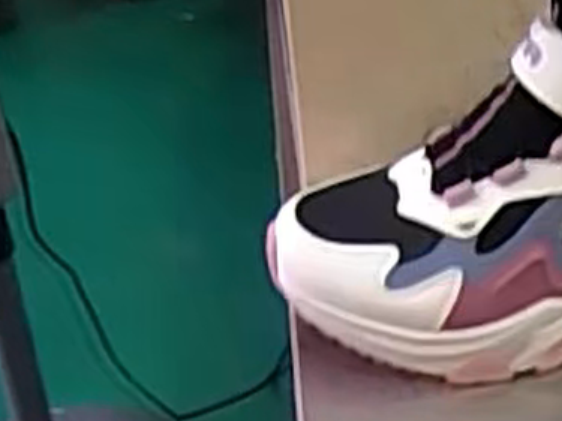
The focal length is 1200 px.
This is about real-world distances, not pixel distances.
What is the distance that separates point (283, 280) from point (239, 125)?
1542mm

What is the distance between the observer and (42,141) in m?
1.995

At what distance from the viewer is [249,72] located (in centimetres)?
208.8

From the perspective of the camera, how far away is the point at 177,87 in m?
2.072

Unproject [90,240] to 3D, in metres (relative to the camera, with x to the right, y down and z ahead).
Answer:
(-0.306, 0.048, 1.954)

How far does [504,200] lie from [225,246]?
1469mm

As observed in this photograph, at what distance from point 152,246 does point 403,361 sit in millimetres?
1471

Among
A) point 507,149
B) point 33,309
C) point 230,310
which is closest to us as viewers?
point 507,149

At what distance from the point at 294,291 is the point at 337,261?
0.024 metres

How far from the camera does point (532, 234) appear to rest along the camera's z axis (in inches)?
18.43

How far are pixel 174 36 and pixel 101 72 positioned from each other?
14.7 centimetres

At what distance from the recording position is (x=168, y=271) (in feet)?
6.358

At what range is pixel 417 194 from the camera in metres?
0.493

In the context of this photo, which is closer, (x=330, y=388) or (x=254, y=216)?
(x=330, y=388)

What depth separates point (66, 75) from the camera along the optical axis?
2100mm

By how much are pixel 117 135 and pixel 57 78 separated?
173mm

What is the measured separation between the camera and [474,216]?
47.5 cm

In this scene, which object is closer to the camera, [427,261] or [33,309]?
[427,261]

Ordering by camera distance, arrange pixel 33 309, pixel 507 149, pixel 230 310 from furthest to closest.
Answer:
pixel 230 310 > pixel 33 309 > pixel 507 149

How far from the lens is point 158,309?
6.446ft

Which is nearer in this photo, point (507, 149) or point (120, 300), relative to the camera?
point (507, 149)

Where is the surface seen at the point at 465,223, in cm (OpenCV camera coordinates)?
(7.3, 0.5, 47.6)

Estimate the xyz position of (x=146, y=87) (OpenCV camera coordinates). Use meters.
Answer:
(-0.232, -0.212, 2.076)
